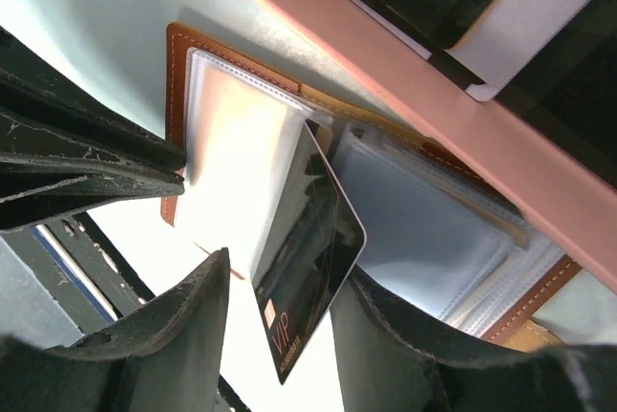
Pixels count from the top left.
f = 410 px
(1) how far left-right is the pink tray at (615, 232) relative to the hand
Tell me briefly.
Solution: From here, 7.6 cm right.
(2) Relative to the hand, does the glossy black card fall on the left or right? Tell me briefly.
Solution: Right, as far as I can tell.
